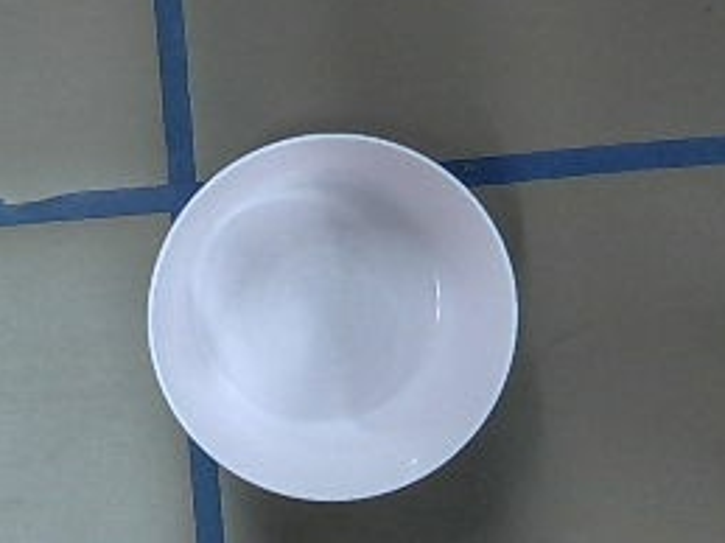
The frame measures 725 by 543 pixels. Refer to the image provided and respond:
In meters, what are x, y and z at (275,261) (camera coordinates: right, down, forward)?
(-0.031, -0.003, 0.461)

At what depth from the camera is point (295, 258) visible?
1.516ft

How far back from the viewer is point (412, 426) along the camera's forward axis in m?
0.453

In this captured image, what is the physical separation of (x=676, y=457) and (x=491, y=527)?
0.232 ft

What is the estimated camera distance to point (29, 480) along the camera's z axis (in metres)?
0.461

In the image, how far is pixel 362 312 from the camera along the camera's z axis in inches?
18.39

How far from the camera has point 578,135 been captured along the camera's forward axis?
47.5cm

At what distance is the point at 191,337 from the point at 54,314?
0.051 m

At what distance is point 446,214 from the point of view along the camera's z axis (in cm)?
44.0

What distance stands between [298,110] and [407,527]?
0.512 ft

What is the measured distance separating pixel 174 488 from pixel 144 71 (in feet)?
0.495

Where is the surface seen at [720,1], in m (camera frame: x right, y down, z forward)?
(0.125, -0.095, 0.477)

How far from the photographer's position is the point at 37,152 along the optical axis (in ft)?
1.480

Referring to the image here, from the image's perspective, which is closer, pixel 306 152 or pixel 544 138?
pixel 306 152

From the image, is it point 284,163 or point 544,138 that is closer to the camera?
point 284,163

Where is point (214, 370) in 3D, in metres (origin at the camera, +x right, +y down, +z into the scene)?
(-0.053, 0.035, 0.459)

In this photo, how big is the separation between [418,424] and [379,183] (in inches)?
3.28

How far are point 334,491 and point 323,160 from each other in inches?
4.32

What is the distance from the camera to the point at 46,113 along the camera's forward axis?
45.0 centimetres

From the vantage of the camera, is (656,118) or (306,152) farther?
(656,118)

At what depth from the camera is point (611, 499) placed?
1.602 feet
